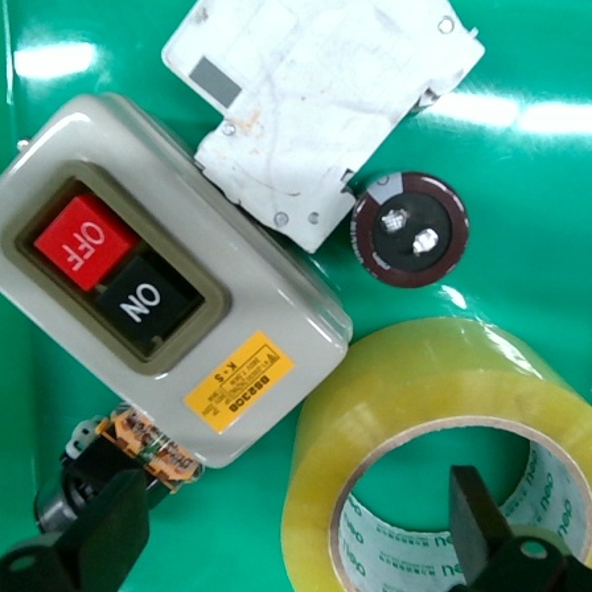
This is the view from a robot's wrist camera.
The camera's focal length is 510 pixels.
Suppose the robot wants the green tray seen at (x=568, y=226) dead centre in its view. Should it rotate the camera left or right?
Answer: Right.
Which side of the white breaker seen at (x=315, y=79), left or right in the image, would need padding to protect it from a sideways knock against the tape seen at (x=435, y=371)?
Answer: Right.
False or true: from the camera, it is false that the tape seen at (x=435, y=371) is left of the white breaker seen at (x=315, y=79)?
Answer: True.
